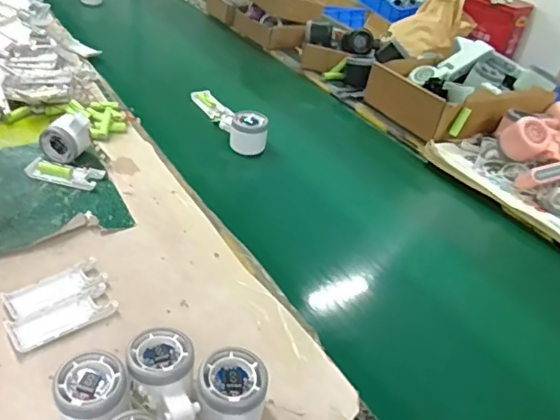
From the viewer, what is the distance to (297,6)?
1214 millimetres

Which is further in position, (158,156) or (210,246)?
(158,156)

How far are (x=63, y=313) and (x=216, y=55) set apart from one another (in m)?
1.098

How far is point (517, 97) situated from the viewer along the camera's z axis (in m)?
0.964

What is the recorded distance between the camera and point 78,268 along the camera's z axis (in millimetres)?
562

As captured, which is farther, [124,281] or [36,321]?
[124,281]

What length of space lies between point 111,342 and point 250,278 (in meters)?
0.169

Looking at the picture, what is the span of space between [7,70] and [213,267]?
0.515 metres

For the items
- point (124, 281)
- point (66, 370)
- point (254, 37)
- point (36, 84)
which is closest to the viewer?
point (66, 370)

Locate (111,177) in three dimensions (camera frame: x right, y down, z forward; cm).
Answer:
(-23.1, -4.4, 70.8)

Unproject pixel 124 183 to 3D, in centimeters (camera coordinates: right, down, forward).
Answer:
(-21.1, -3.6, 70.6)

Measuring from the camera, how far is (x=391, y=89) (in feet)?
3.209

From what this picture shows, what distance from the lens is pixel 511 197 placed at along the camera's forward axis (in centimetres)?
80.9

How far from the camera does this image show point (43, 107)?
83.3cm

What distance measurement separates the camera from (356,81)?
3.426 feet

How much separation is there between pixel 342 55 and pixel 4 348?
0.841 meters

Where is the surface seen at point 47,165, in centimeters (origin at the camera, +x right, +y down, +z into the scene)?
(-31.7, -6.0, 69.6)

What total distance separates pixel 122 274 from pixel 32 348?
0.125 m

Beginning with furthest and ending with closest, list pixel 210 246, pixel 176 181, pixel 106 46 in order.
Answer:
pixel 106 46 > pixel 176 181 > pixel 210 246

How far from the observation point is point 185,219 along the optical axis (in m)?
0.666

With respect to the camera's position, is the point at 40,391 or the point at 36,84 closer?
the point at 40,391

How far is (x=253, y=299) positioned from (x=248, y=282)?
26 mm

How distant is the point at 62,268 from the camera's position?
570 mm
